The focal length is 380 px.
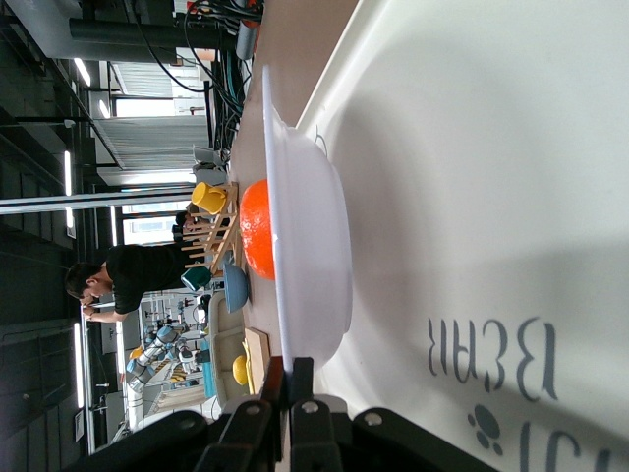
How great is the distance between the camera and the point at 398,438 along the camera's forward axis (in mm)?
100

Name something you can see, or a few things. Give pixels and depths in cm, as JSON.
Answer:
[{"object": "tray", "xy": [472, 177], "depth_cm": 15.7}, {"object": "orange", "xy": [257, 231], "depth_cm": 24.6}, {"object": "plate", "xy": [310, 247], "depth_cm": 18.0}]

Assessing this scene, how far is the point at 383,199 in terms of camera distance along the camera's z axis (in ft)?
0.758

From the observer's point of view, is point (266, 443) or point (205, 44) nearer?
point (266, 443)

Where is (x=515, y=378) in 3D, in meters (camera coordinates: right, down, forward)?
(0.076, 0.054, 0.144)

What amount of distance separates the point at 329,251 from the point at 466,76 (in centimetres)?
9.8

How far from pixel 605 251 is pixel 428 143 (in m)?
0.094

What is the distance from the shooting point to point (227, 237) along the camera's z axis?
1.051 meters

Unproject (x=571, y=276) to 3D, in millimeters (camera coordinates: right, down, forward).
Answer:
(80, 12, 118)

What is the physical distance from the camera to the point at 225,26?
715 millimetres

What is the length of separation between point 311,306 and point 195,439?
8.2cm

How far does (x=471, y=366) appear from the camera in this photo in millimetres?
168

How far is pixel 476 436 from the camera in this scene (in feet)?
0.555

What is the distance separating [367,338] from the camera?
27.6 cm

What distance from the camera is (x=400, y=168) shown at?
0.209m

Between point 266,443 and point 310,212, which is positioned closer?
point 266,443

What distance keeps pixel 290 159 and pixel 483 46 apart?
0.302ft
